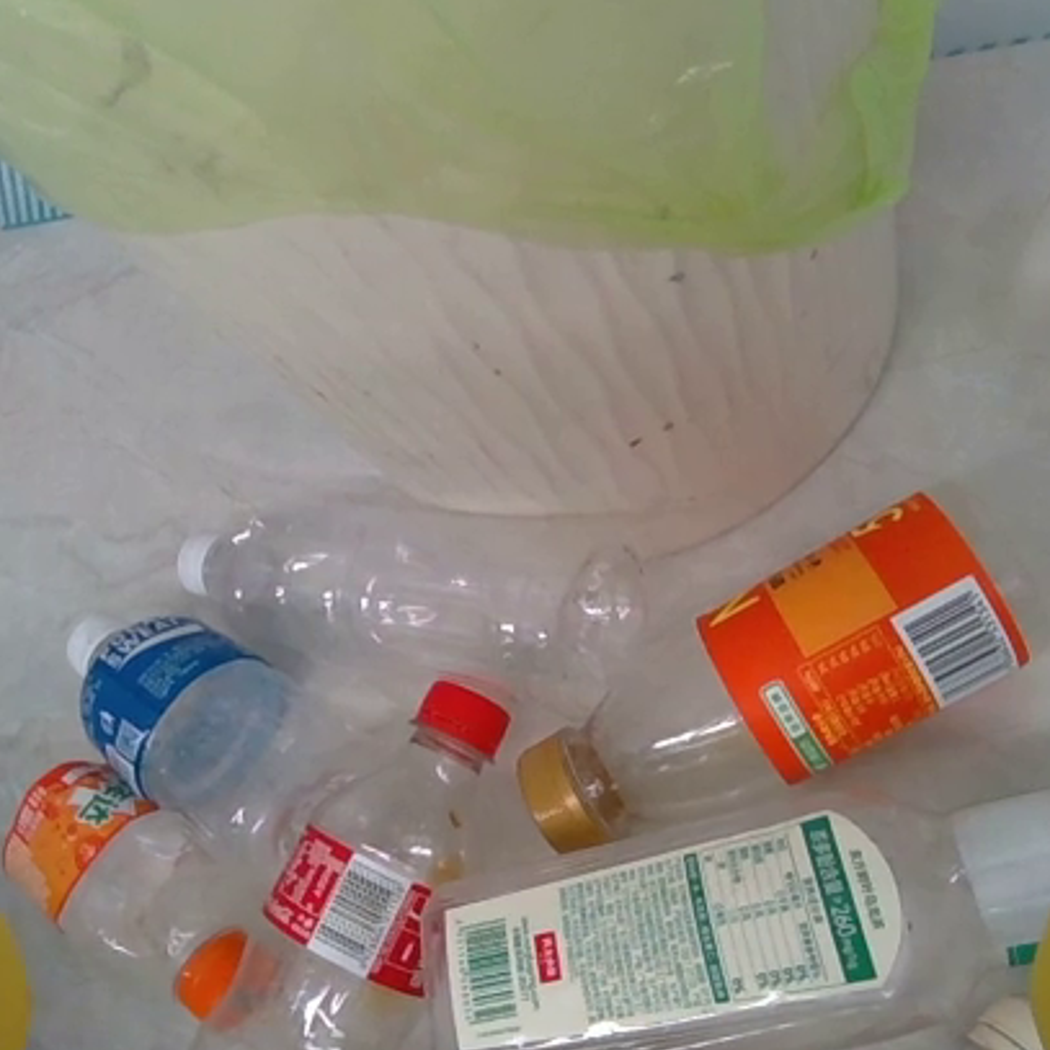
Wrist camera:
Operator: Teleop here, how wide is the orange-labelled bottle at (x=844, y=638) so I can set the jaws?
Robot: 5 centimeters.
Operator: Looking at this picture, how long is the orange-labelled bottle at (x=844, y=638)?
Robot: 15 centimeters.
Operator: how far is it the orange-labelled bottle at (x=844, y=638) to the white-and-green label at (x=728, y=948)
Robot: 9 centimeters.
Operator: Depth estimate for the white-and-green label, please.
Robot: 25 centimeters.
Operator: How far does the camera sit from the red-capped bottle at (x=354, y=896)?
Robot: 30 centimeters.
